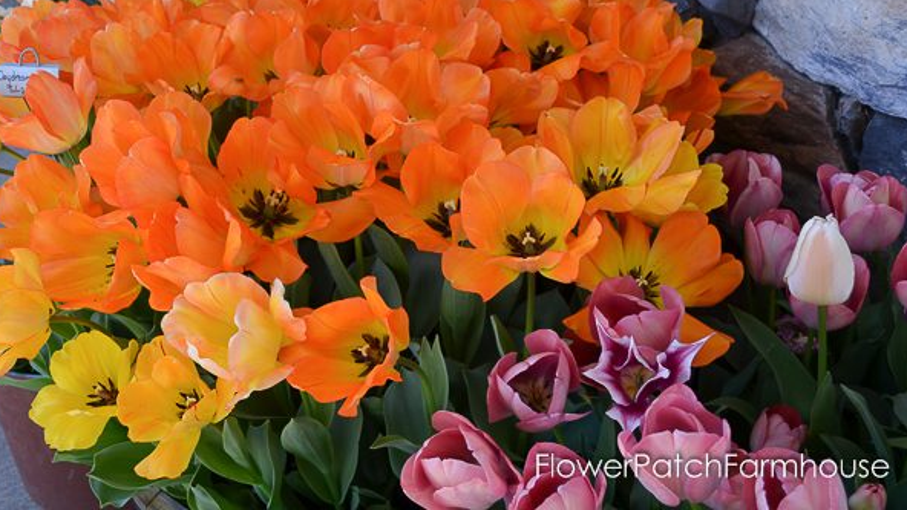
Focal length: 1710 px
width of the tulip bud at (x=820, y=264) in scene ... 41 mm.
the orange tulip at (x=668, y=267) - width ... 109 mm.
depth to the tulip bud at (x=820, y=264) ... 1064 mm.
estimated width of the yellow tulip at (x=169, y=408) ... 74 mm.
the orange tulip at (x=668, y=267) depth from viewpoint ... 1180 mm.
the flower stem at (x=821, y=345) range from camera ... 1138 mm.
